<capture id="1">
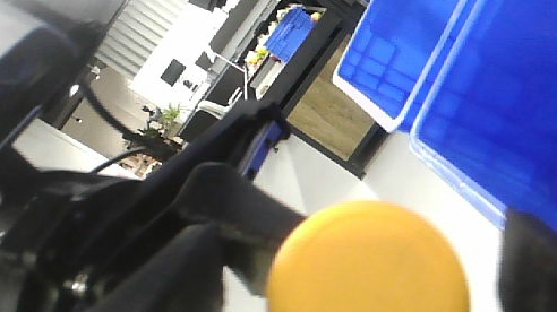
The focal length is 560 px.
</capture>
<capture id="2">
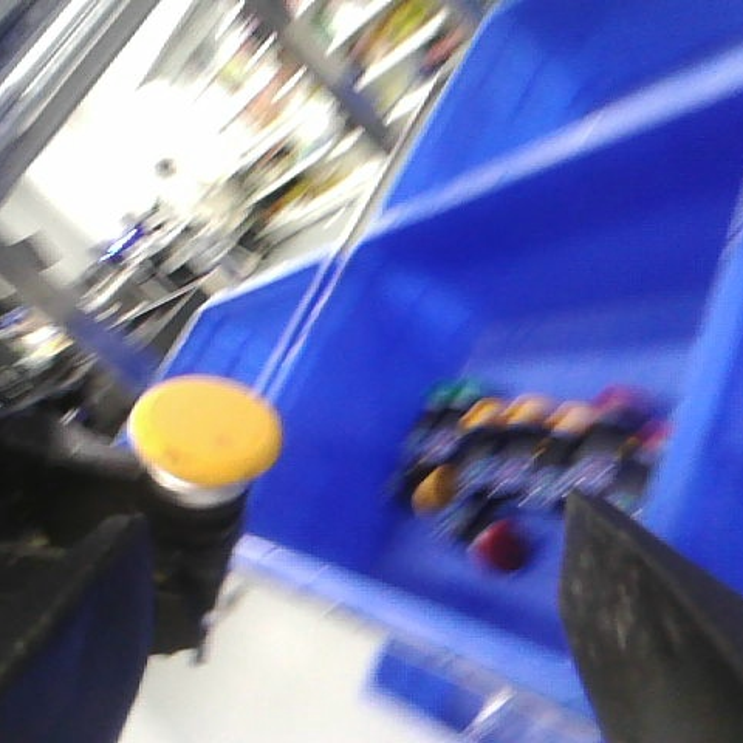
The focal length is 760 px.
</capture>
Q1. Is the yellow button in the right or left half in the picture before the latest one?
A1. Right

